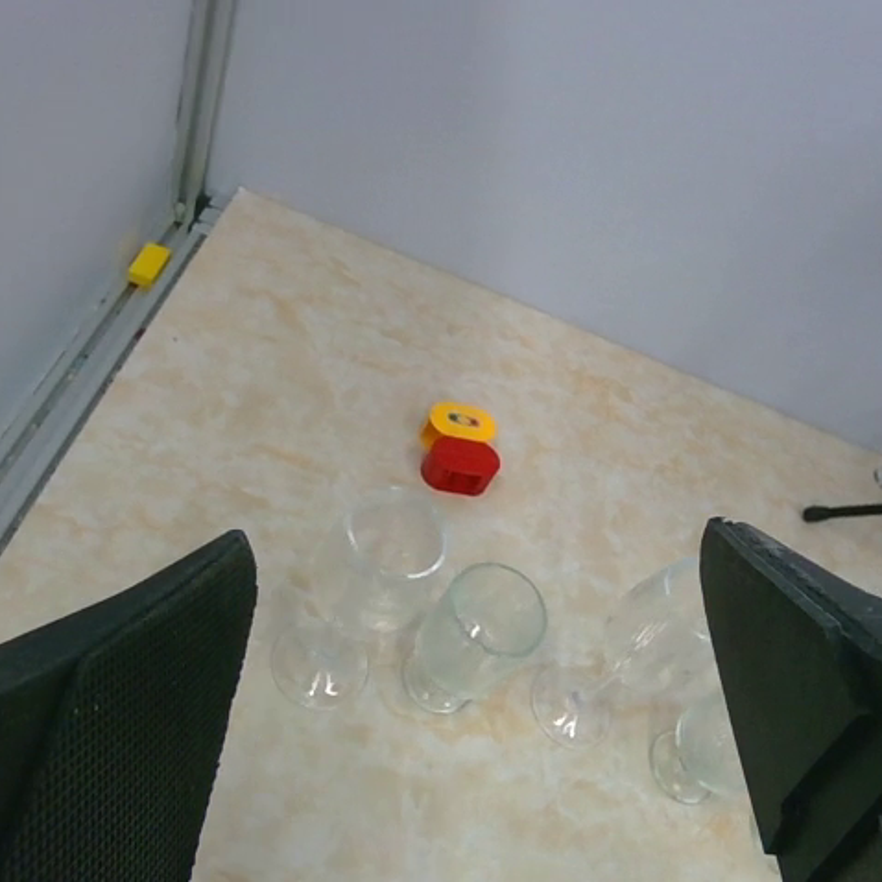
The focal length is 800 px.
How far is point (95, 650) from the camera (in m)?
0.087
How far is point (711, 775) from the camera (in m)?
0.614
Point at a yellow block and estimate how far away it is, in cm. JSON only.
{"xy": [462, 421], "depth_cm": 71.7}
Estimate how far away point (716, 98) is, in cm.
73.5
